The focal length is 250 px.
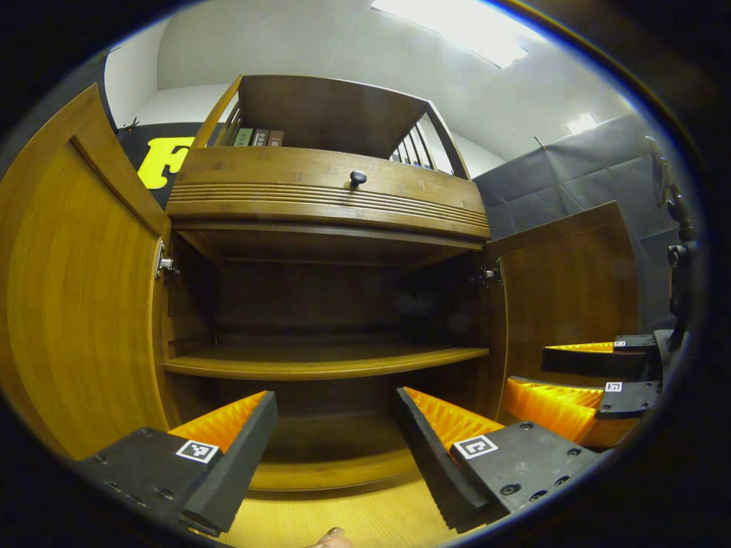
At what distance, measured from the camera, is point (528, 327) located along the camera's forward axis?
0.327 meters

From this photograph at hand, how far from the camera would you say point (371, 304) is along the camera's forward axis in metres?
0.724

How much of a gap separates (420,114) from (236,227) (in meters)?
0.737

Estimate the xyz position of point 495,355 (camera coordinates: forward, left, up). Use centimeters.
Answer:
(38.2, -24.5, -16.7)

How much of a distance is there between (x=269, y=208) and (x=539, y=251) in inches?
16.54

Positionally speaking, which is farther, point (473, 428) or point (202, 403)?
point (202, 403)

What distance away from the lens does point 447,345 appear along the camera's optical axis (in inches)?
20.24

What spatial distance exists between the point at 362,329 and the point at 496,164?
260.8 cm

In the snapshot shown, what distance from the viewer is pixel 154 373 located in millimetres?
188

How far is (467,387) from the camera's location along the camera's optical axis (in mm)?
437

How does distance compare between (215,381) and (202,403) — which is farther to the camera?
(215,381)

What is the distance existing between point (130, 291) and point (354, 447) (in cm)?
61.5

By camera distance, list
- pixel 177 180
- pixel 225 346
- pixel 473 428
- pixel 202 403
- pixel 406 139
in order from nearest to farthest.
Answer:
pixel 473 428, pixel 177 180, pixel 202 403, pixel 225 346, pixel 406 139

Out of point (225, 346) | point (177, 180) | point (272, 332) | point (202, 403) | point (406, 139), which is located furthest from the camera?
point (406, 139)

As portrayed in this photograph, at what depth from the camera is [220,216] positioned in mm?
278

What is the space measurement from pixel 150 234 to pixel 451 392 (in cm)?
65.0

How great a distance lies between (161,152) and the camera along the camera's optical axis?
1.898ft

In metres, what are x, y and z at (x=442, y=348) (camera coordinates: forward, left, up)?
(0.489, -0.170, -0.180)

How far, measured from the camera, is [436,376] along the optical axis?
0.557 meters

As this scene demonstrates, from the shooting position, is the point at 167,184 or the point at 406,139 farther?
the point at 406,139

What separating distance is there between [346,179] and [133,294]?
0.342m

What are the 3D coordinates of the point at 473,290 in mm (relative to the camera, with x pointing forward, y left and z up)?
(465, -222, -37)

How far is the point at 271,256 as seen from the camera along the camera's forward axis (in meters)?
0.588
